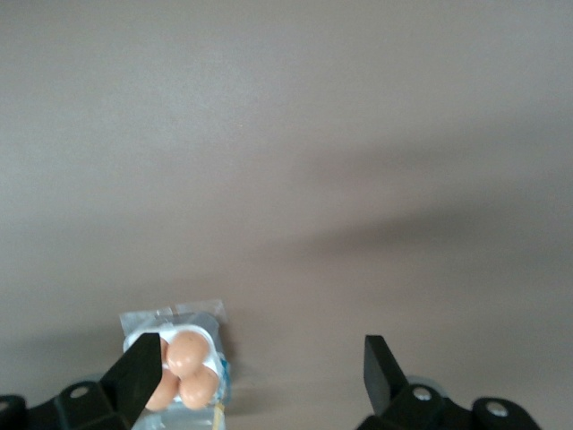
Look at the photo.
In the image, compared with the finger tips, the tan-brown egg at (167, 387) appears lower.
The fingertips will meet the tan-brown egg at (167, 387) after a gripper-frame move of 5 in left, 6 in down and 8 in forward.
